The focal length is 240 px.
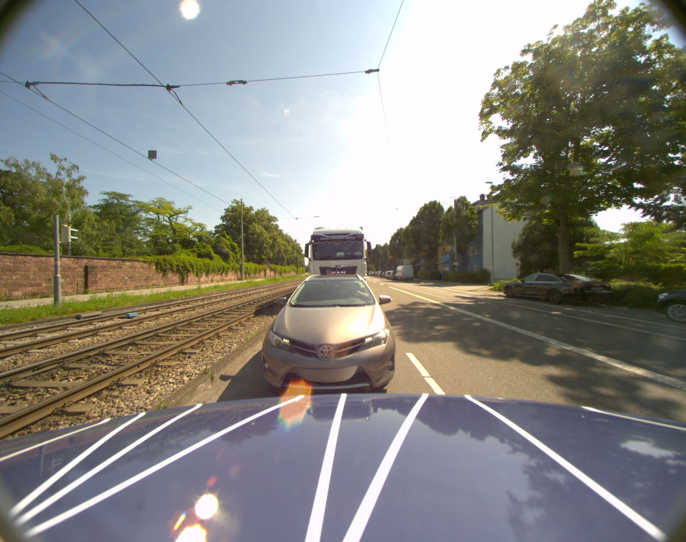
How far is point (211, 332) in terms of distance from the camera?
22.4 feet

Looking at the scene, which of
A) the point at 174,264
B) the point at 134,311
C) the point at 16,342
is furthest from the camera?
the point at 174,264

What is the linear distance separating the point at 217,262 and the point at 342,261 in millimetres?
22569

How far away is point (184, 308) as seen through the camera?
11.5 m

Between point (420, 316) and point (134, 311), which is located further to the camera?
point (134, 311)

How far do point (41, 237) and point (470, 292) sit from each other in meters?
40.7

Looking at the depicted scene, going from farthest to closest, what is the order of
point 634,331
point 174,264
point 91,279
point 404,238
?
point 404,238, point 174,264, point 91,279, point 634,331

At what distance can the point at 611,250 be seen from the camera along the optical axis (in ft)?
48.9

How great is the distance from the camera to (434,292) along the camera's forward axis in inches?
707

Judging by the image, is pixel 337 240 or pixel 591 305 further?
pixel 591 305

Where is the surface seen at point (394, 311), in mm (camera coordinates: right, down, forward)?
(1996, 1472, 9526)

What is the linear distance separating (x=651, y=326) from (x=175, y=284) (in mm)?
27012

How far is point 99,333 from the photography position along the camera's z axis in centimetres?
616

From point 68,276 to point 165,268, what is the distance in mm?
6554

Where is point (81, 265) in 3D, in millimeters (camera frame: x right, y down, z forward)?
(-14441, -448, 13252)

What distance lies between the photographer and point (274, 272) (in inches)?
2147

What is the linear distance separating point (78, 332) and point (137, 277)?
11.9 m

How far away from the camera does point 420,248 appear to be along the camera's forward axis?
133 feet

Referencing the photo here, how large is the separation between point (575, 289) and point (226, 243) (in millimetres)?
32871

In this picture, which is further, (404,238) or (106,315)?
(404,238)

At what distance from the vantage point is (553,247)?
62.3 ft

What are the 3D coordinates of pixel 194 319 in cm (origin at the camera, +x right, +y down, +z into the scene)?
(-535, 164, 862)

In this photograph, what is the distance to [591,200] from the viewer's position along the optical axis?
1379 centimetres
